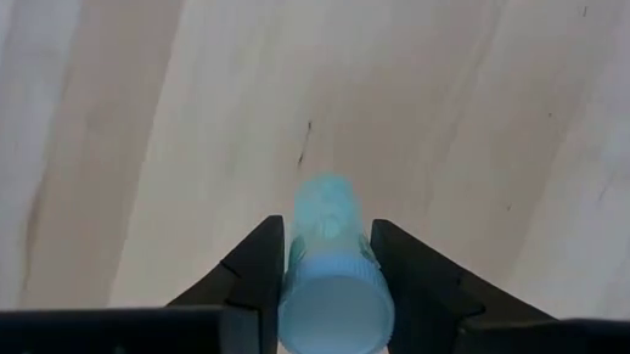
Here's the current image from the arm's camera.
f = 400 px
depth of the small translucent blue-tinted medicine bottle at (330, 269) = 78 millimetres
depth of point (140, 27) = 181 millimetres
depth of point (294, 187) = 192 millimetres
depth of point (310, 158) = 190 millimetres
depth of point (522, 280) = 198 millimetres
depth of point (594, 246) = 194 millimetres
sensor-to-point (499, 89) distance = 183 millimetres
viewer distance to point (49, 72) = 185 millimetres
